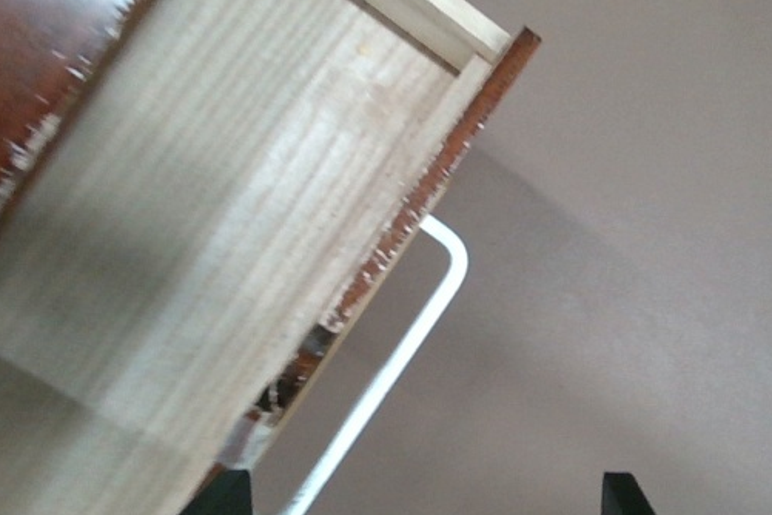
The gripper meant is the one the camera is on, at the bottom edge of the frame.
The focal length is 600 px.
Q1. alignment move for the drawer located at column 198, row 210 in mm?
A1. 115 mm to the left and 84 mm up.

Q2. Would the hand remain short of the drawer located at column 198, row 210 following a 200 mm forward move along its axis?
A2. No.

